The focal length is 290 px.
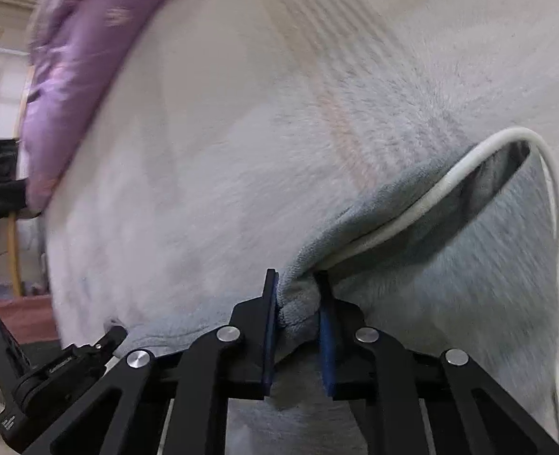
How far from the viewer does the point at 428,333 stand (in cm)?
14.4

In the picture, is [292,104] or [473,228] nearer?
[473,228]

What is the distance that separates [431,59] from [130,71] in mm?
476

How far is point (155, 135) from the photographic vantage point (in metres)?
0.341

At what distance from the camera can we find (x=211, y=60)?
0.900 feet

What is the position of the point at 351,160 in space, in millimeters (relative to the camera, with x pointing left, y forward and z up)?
(-48, 187, 44)

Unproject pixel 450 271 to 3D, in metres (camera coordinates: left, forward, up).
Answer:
(-0.092, 0.137, -0.025)

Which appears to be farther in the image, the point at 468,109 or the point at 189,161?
the point at 189,161

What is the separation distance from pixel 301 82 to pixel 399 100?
8.2 centimetres

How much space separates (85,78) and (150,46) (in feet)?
0.645

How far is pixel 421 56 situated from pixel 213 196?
21.2 centimetres

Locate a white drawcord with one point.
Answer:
(445, 187)

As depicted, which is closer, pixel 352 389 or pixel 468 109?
pixel 352 389

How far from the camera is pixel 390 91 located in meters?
0.167

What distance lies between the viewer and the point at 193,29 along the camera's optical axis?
29.8cm

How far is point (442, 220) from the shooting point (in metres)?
0.135

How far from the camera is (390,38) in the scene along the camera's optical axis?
16.3 cm

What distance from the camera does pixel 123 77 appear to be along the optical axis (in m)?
0.429
